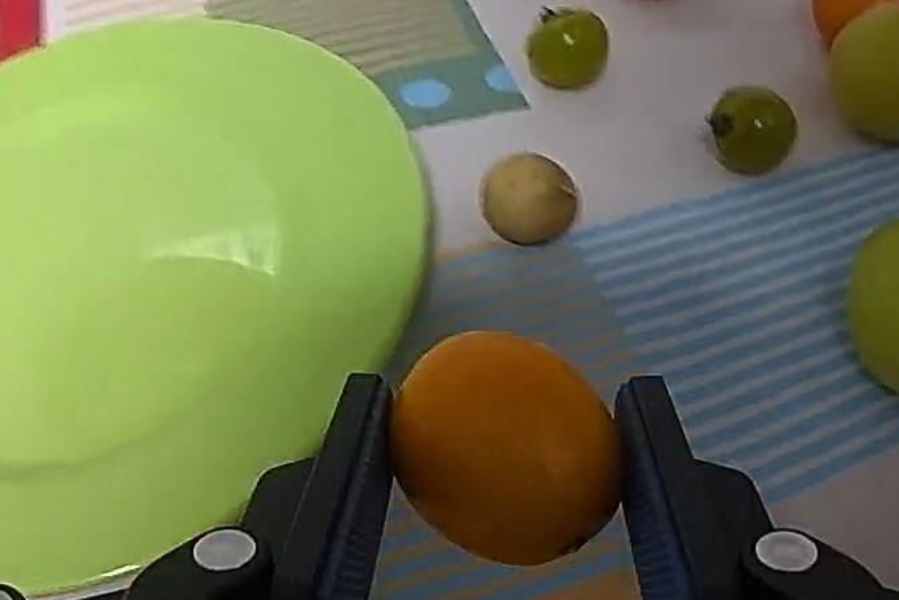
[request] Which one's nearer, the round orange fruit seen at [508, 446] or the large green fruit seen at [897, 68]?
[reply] the round orange fruit
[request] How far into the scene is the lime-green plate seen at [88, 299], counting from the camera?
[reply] around 22 cm
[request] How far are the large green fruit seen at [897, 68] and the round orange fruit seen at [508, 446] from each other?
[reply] around 21 cm
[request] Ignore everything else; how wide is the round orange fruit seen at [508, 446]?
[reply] around 3 cm
